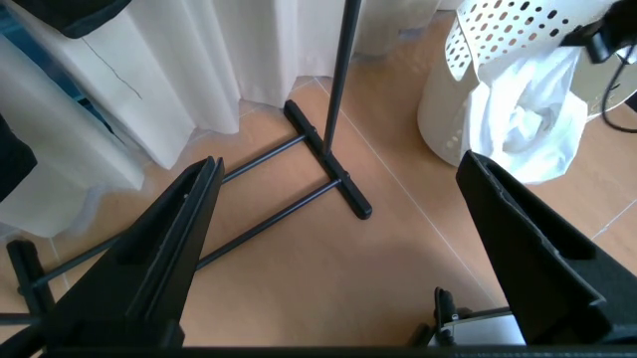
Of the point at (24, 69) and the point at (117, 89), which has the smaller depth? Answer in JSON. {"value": "point at (24, 69)"}
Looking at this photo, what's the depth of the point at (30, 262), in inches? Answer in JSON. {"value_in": 30.6}
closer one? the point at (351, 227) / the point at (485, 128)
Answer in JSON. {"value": "point at (485, 128)"}
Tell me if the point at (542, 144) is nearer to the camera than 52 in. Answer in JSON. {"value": true}
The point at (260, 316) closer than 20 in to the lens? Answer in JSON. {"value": false}
